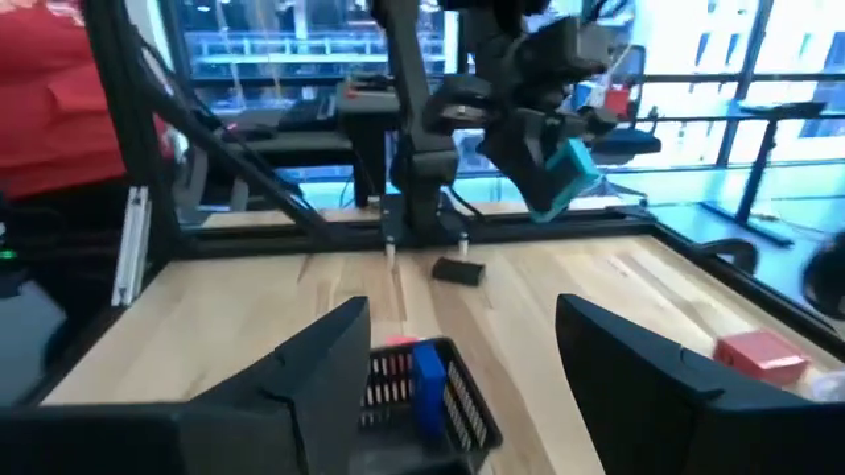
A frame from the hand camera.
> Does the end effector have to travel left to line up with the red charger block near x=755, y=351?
no
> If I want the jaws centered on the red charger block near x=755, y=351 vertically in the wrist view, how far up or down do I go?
Move 17.1 cm down.
